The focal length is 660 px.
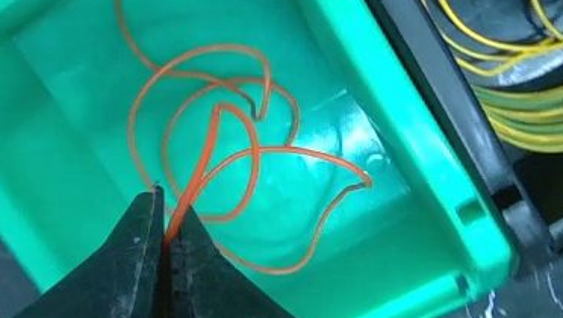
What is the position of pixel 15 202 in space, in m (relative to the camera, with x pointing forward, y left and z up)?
(0.178, 0.075, -0.012)

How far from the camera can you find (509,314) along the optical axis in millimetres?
288

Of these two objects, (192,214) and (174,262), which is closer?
(174,262)

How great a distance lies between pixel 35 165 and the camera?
20.1cm

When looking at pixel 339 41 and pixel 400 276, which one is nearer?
pixel 339 41

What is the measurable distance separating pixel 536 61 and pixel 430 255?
79 mm

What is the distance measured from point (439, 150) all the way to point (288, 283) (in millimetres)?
112

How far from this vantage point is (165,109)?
0.249 meters

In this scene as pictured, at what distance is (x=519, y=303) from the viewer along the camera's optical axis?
0.287 meters

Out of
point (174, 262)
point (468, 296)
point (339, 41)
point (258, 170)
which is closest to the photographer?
point (174, 262)

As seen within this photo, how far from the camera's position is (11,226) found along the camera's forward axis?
178 millimetres

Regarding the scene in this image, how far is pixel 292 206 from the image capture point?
0.867 feet

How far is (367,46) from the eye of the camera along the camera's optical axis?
0.170 meters

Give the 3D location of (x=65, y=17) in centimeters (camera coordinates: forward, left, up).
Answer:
(23.4, 8.0, 5.3)

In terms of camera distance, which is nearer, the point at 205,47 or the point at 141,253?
the point at 141,253

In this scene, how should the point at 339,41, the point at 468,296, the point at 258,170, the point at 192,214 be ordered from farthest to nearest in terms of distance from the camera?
the point at 258,170
the point at 468,296
the point at 339,41
the point at 192,214

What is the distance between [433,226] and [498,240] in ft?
0.201

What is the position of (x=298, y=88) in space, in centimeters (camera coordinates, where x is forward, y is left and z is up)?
(25.0, -0.6, 2.7)

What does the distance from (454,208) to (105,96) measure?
0.437 feet

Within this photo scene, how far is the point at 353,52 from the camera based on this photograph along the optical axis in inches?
6.73

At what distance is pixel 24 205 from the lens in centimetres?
18.1

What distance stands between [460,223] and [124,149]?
12.8 centimetres

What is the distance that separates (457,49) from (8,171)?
16.0 centimetres
